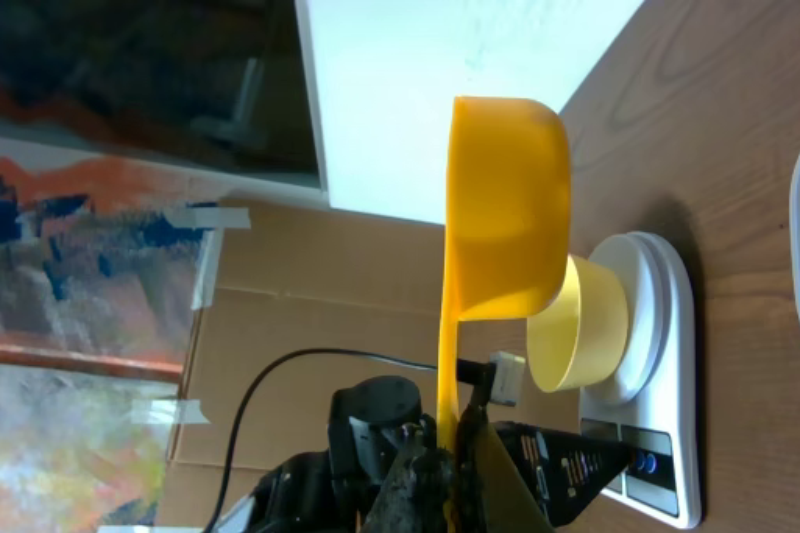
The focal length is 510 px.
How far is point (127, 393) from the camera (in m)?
1.083
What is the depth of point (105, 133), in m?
1.172
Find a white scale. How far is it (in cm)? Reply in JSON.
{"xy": [638, 405], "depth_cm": 38.6}
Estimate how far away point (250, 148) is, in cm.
121.4
